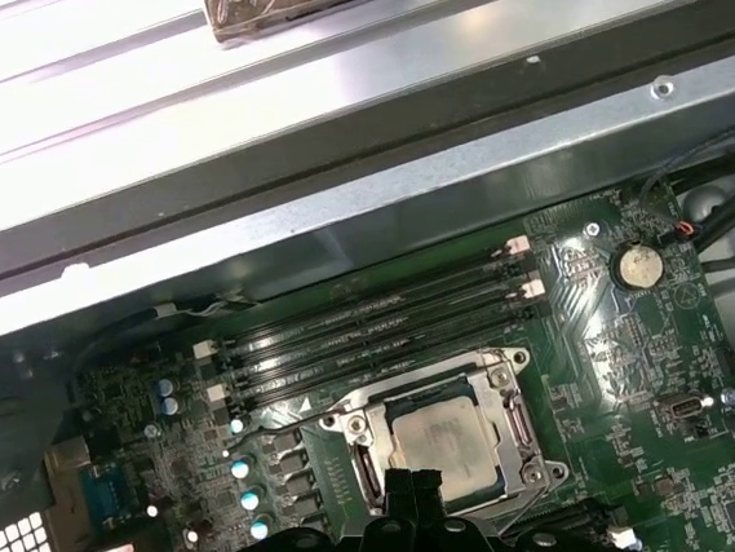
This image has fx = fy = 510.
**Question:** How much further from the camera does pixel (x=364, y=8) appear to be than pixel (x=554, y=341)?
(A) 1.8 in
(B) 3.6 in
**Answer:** A

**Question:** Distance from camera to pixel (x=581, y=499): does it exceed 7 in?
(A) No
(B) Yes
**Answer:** B

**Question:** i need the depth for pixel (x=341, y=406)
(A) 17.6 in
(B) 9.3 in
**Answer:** B

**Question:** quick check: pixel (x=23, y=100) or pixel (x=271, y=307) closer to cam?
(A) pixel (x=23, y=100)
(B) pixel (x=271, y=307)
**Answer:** B

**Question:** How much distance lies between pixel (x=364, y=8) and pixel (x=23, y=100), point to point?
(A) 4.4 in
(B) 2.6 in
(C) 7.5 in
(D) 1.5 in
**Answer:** C

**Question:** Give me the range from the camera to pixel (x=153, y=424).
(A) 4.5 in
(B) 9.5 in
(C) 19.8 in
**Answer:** B

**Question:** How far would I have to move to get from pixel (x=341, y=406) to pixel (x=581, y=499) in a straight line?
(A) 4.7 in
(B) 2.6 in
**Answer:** A

